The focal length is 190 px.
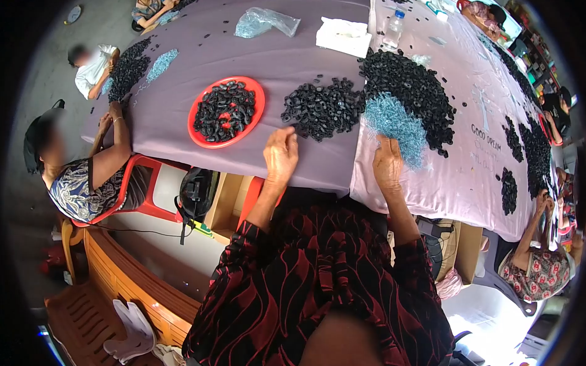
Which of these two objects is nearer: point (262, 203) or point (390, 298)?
point (390, 298)

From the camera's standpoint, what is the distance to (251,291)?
0.788 feet

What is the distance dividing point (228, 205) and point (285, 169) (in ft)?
2.121

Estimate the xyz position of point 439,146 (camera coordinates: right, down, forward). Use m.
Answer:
(0.413, -0.108, 0.417)

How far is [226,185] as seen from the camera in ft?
2.832

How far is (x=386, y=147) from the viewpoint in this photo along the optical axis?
1.224ft

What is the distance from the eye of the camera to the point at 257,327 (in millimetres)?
167

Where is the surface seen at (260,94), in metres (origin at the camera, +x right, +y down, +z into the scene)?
(-0.087, -0.233, 0.461)

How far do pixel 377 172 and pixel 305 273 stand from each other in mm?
267

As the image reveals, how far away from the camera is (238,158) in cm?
45.5

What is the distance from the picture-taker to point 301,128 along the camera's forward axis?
44.6cm

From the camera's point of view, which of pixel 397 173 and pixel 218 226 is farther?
pixel 218 226

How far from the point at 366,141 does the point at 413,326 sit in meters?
0.407

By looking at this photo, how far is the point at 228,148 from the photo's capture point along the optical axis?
0.454 metres

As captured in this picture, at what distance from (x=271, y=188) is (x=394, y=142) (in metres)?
0.295

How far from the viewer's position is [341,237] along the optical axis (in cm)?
33.9

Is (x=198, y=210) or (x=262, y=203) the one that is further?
(x=198, y=210)

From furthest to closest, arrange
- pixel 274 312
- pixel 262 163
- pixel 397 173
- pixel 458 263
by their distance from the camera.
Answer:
pixel 458 263, pixel 262 163, pixel 397 173, pixel 274 312

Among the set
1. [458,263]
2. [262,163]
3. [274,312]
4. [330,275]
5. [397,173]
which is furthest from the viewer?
[458,263]

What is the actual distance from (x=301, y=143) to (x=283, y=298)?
0.337 metres

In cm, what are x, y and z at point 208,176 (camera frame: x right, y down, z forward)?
(-44.6, -3.7, 93.8)

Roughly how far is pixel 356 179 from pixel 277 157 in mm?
192

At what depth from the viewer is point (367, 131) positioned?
1.467 feet
